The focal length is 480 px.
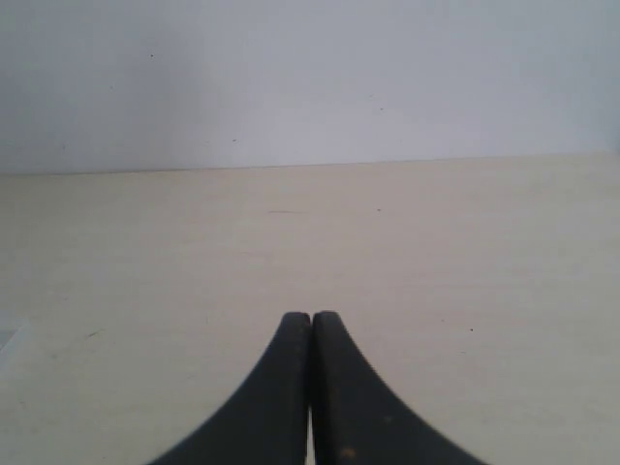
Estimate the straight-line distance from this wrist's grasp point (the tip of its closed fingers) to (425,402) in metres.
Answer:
0.252

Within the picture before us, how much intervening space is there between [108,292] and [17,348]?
0.087 metres

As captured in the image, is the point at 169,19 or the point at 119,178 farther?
the point at 119,178

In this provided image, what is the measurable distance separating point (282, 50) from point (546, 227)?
15.07 inches

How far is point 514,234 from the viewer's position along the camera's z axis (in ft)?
1.714

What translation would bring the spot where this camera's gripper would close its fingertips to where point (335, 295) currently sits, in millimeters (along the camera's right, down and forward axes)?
(25, 45, 322)

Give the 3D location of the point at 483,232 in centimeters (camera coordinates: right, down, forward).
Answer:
(19.3, 2.2, 52.9)

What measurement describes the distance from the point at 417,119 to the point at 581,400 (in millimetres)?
429

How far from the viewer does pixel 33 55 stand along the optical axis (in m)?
0.617

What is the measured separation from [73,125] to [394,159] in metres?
0.458

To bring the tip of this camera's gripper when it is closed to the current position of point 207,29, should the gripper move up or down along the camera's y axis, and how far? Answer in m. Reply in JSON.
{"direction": "up", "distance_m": 0.262}

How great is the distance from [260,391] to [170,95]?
2.047 ft

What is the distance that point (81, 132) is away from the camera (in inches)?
26.55

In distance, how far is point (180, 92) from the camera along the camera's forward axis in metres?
0.645

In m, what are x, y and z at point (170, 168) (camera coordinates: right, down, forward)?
(-0.203, -0.067, 0.705)

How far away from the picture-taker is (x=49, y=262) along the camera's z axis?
50.8 centimetres

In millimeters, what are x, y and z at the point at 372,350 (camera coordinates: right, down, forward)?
(51, 109, 381)

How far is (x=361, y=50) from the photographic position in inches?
24.39

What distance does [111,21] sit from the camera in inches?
23.46

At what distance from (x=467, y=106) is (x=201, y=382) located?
50.5 cm

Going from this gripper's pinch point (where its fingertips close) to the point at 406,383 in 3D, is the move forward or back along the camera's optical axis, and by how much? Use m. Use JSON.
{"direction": "forward", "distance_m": 0.232}

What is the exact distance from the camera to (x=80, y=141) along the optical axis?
0.682 m

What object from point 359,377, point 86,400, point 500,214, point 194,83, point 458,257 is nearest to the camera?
point 359,377

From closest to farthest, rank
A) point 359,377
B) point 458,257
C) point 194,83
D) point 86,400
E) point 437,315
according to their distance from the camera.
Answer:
1. point 359,377
2. point 86,400
3. point 437,315
4. point 458,257
5. point 194,83

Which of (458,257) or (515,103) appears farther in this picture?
(515,103)

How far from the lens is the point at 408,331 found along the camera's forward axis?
1.305 ft
